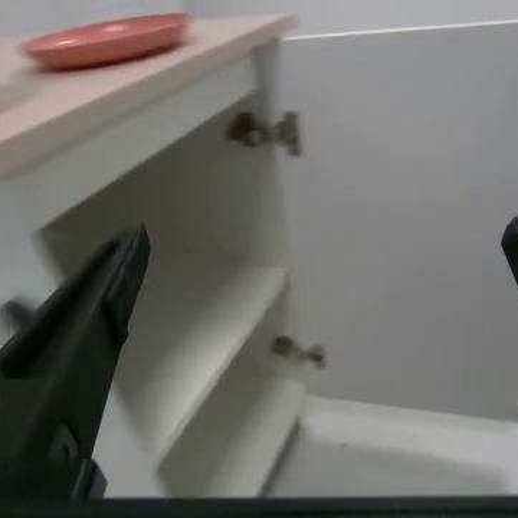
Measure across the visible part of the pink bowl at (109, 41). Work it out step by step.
Physical size ≈ 15.2 cm
Edge pixels: (34, 57), (188, 26)
Size in the image = √((188 − 34)² + (57 − 26)²) = 157 px
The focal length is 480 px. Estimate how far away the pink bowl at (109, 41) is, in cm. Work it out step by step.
Depth = focal length × physical size ÷ size in the image = 480 × 15.2 ÷ 157 = 46.5 cm
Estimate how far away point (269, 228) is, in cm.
72.4
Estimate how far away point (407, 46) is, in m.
0.545
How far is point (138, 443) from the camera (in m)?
0.458
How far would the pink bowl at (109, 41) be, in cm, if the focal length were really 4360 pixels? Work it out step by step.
Depth = focal length × physical size ÷ size in the image = 4360 × 15.2 ÷ 157 = 422.1 cm
